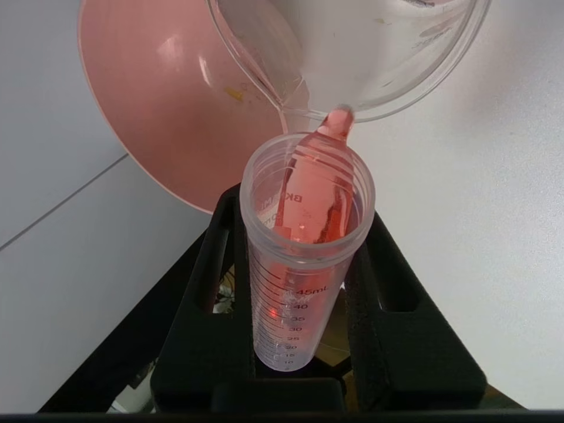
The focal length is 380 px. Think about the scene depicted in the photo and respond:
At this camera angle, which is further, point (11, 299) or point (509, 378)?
point (11, 299)

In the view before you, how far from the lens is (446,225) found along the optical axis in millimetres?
267

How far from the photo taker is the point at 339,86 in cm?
24.2

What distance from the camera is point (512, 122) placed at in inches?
7.93

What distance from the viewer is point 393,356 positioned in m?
0.070

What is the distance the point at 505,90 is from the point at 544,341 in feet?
0.662

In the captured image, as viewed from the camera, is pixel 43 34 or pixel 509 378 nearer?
pixel 43 34

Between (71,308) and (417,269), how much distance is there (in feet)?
1.434

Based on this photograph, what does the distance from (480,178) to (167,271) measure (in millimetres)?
657

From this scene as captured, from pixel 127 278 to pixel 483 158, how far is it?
55.1 cm

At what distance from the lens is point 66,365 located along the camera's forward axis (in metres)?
0.562

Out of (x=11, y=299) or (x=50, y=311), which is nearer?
(x=11, y=299)

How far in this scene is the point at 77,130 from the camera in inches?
13.30

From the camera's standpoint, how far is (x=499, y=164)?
220 millimetres

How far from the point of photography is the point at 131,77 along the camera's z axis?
0.252 metres

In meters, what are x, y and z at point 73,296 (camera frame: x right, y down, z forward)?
(-0.275, 0.113, 0.483)

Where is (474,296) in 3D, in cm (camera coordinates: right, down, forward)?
(14.7, 6.5, 29.7)
